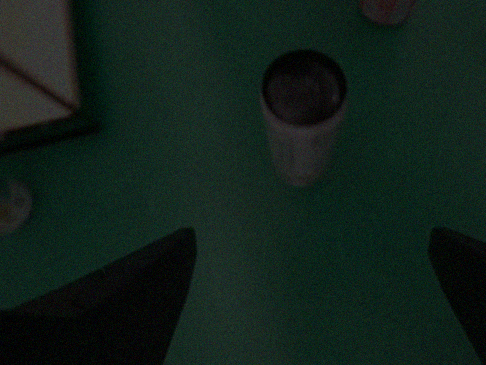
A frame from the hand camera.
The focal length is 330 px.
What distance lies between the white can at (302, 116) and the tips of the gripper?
11.6 cm

